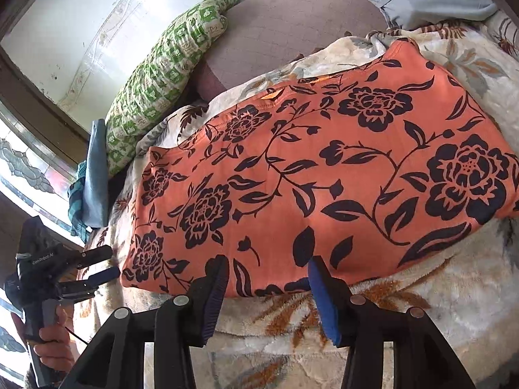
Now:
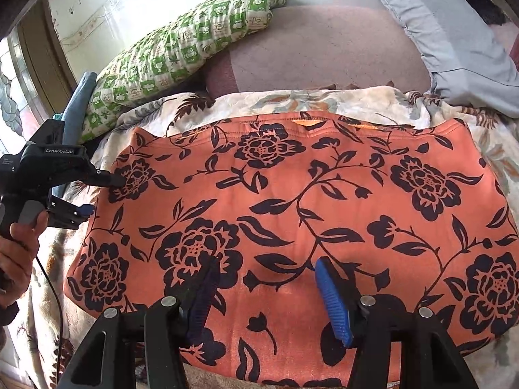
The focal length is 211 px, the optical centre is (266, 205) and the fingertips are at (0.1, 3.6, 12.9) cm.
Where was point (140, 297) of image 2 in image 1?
[172, 255]
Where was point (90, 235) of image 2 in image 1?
[135, 232]
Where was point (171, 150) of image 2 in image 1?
[181, 154]
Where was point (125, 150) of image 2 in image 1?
[147, 166]
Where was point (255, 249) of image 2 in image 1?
[239, 194]
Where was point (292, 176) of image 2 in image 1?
[260, 137]
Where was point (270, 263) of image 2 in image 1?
[249, 199]
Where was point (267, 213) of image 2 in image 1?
[245, 168]
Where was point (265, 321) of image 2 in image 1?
[250, 242]
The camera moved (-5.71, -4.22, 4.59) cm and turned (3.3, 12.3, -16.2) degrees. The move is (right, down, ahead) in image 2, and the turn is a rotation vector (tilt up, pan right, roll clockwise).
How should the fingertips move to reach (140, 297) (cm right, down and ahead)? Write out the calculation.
Match in image 1: (172, 255)
Lens distortion: too large to triangulate
Depth by eye ≈ 13.1 cm
Right of the camera ≈ -9.7 cm
Down from the camera ≈ 7.1 cm
Offset = (right, down, depth) - fingertips = (-9.7, 7.1, 13.1) - (0.1, 3.6, 12.9) = (-9.8, 3.5, 0.2) cm
Would closing now pinch that exact spot? no
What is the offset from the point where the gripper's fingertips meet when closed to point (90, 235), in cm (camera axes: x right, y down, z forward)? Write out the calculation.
Match in image 1: (135, 232)
Lens distortion: too large to triangulate
Depth by eye ≈ 16.4 cm
Right of the camera ≈ -18.7 cm
Down from the camera ≈ 3.1 cm
Offset = (right, down, depth) - fingertips = (-18.7, 3.1, 16.4) - (0.1, 3.6, 12.9) = (-18.8, -0.5, 3.5) cm
Would closing now pinch that exact spot? no
